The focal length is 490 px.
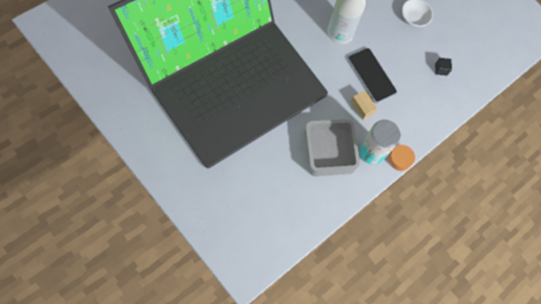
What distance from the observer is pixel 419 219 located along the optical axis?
195.4cm

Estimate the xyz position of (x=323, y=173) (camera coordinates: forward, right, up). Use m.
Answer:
(1.107, 0.120, -0.048)

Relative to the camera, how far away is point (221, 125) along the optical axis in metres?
1.142

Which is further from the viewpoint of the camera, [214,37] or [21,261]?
[21,261]

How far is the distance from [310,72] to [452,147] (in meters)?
1.128

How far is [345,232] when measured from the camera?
191.7 cm

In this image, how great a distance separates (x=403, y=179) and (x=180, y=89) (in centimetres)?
116.5

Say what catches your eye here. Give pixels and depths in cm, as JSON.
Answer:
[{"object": "block", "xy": [443, 66], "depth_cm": 121.3}, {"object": "tray", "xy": [331, 147], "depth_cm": 115.0}, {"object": "laptop", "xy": [217, 53], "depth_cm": 120.4}]

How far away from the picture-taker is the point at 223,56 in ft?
3.946

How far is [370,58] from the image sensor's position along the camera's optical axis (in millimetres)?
1235

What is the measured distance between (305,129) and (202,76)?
10.71 inches

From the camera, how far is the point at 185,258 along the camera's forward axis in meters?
1.849

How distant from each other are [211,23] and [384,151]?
486 mm

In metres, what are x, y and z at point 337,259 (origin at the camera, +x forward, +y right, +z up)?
(1.879, 0.261, -0.418)

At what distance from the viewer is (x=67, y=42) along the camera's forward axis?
1201mm

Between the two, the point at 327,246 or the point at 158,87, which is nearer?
the point at 158,87

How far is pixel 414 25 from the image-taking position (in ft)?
4.131
